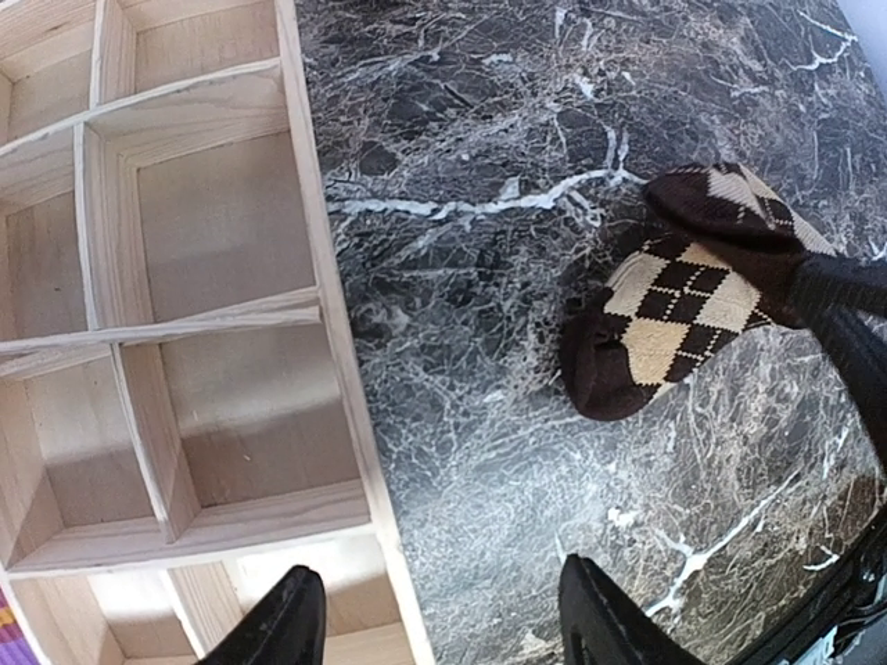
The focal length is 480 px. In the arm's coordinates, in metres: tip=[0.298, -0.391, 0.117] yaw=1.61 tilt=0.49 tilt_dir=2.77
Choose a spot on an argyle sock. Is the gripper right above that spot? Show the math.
Argyle sock: at (678, 305)
Spot straight below the gripper: (387, 468)
Gap right in the image ~ 0.140 m
Gap up in the image ~ 0.067 m
Image right, in the arm's axes = (cos(yaw), sin(yaw)) = (cos(1.61), sin(1.61)) = (-0.039, 0.999)
Image up, in the arm's axes = (-sin(yaw), cos(yaw)) = (-0.999, -0.039)
Move = gap right * image right + gap up * image up = 0.140 * (-0.039, 0.999) + 0.067 * (-0.999, -0.039) = (-0.072, 0.137) m
Target = tip + move = (0.298, -0.391) + (-0.072, 0.137) = (0.226, -0.254) m
Length of the move = sqrt((-0.072)**2 + 0.137**2) = 0.155 m
Lined up (within 0.02 m)? 0.155 >= 0.02, so no
